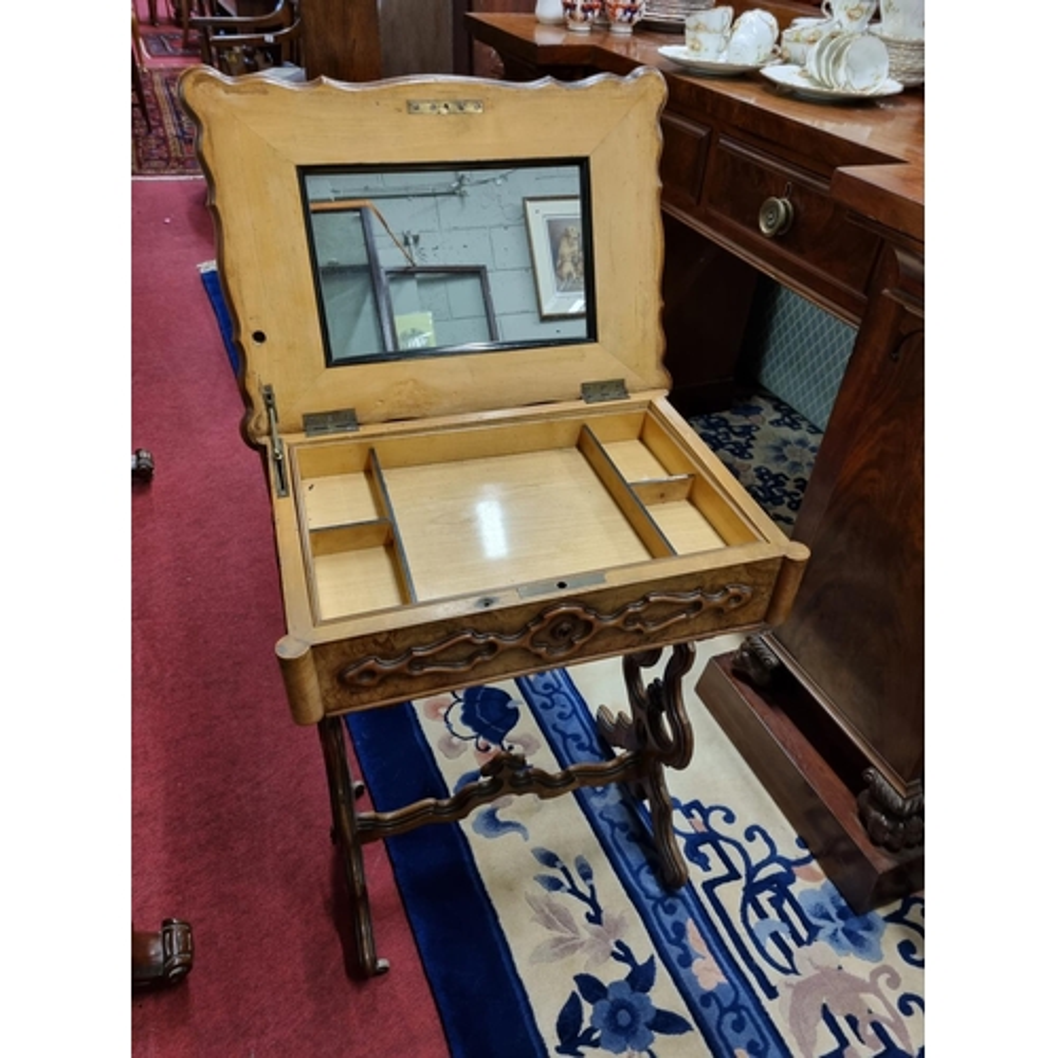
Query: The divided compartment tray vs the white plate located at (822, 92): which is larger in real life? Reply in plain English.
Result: The divided compartment tray comes out bigger.
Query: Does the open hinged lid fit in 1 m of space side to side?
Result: Yep
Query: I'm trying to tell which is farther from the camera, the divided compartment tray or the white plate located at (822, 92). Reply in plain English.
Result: The white plate is further away.
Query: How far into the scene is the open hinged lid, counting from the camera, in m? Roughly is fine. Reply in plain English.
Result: It's roughly 1.5 m from the lens.
